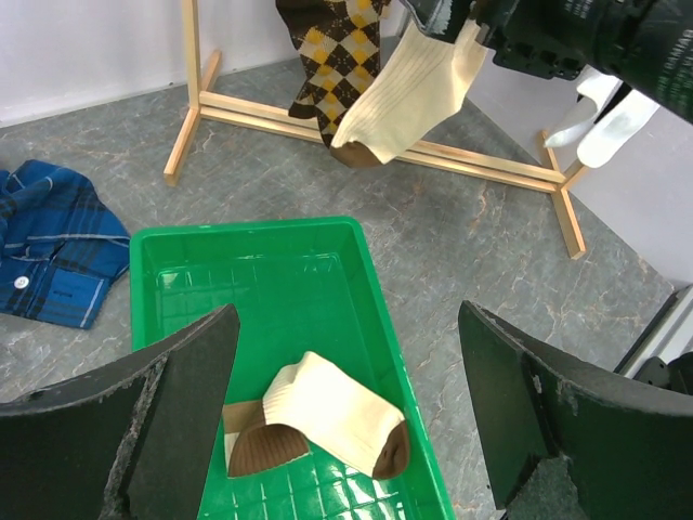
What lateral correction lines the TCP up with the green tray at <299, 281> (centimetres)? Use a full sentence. Seen from the wrist camera, the green tray at <299, 281> is offset from the fingertips by 6.2 centimetres left.
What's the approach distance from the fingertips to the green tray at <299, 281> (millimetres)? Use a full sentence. Only counting the approach direction, the green tray at <299, 281> is forward of the fingertip plane by 226 millimetres.
